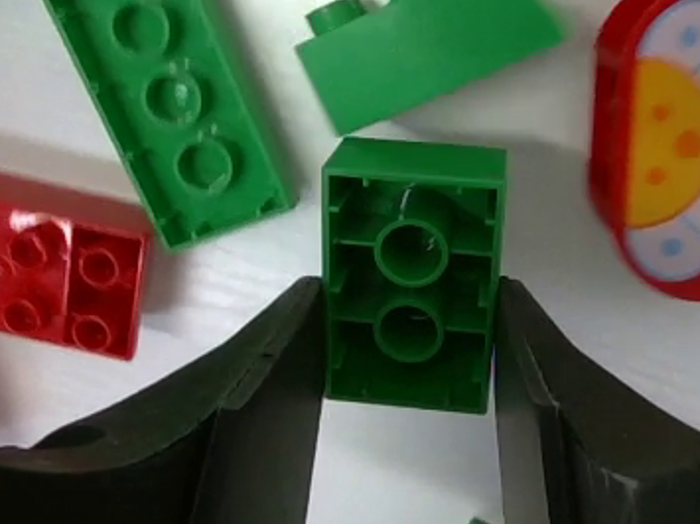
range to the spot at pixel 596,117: 16cm
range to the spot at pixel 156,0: 16cm
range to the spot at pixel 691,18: 13cm
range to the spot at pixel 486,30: 14cm
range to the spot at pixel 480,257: 14cm
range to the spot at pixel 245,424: 9cm
